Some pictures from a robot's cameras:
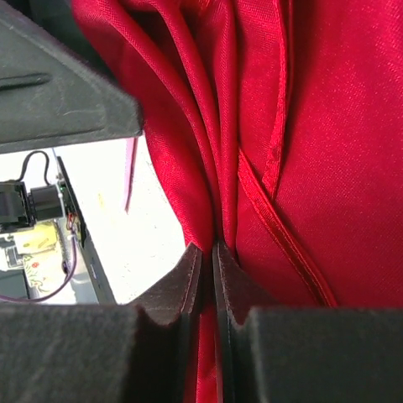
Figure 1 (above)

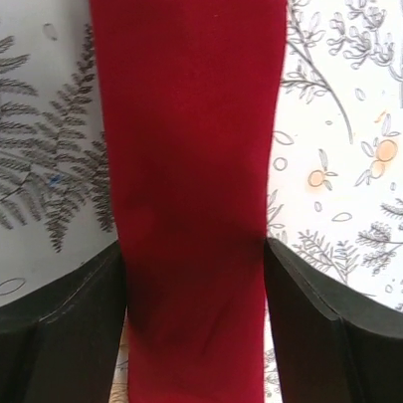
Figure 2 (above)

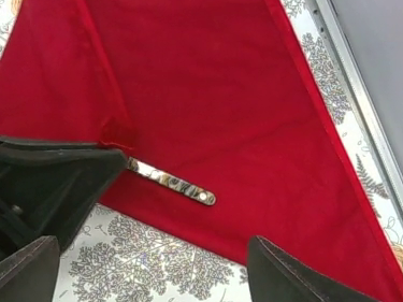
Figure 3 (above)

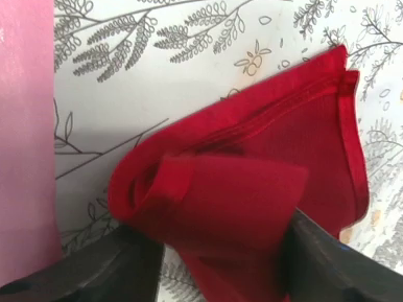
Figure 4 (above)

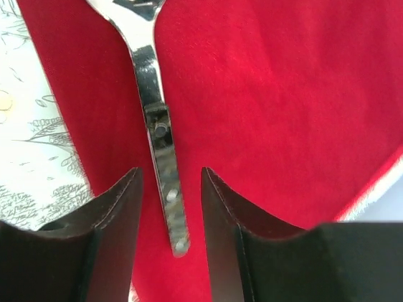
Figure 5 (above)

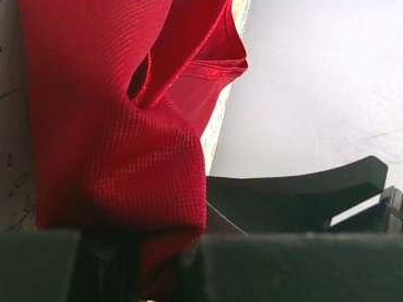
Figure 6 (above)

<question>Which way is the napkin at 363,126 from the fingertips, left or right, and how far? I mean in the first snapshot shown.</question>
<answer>About 4.3 centimeters to the right.</answer>
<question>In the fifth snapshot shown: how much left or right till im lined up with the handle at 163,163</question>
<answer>Just about 0.4 centimeters to the left.</answer>
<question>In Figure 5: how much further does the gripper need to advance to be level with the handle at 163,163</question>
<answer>0.6 centimeters from the fingertips.</answer>
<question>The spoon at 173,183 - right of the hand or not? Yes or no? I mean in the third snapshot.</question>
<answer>yes</answer>
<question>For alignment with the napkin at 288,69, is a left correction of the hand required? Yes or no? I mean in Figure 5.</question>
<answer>no</answer>
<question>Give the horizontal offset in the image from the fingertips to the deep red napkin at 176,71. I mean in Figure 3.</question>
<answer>For the deep red napkin at 176,71: 2.0 centimeters to the right.</answer>
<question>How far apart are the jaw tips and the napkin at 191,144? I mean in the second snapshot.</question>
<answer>4.1 centimeters.</answer>
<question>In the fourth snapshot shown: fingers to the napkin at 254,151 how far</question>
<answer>Close to 3.0 centimeters.</answer>
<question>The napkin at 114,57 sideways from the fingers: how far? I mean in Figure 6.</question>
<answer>Around 0.6 centimeters to the left.</answer>
